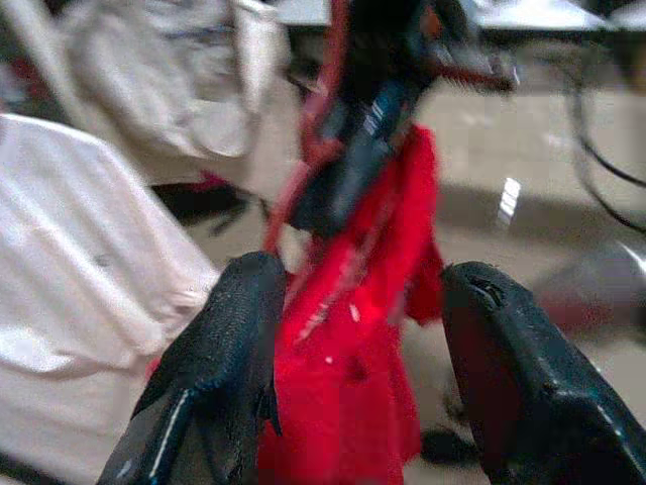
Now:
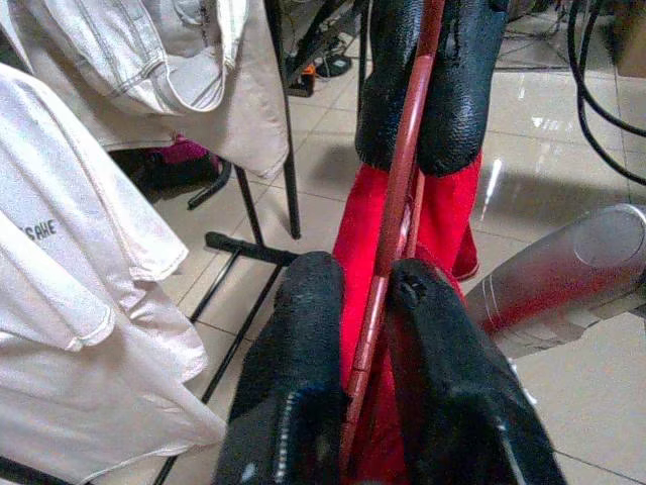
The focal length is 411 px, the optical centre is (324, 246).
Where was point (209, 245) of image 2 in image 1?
hidden
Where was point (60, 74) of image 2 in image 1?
[106, 120]
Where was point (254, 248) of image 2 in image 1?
hidden
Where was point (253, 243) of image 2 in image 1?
hidden
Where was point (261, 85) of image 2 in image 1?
[284, 125]
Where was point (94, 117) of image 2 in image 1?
[133, 158]
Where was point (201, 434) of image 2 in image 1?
hidden
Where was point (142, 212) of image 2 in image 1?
[180, 247]
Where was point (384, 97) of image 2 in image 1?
moved
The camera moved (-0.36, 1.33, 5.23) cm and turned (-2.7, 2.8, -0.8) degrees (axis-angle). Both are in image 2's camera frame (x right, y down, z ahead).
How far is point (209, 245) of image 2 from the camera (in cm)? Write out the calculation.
Match in image 1: hidden, so can't triangulate
Depth ≈ 120.3 cm
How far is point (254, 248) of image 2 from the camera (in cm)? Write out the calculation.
Match in image 1: hidden, so can't triangulate
Depth ≈ 117.3 cm
